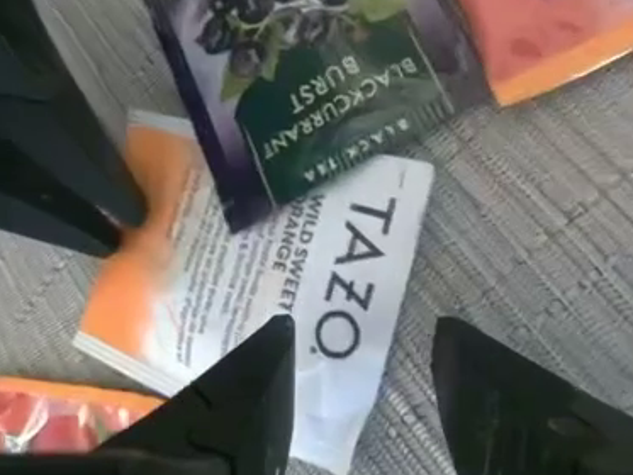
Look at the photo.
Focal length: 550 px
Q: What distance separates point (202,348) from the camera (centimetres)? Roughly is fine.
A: That's 12 cm.
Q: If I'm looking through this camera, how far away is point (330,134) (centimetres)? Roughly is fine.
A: 11 cm, roughly.
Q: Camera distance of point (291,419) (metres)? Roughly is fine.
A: Roughly 0.10 m from the viewpoint.
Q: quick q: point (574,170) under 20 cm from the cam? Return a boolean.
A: True
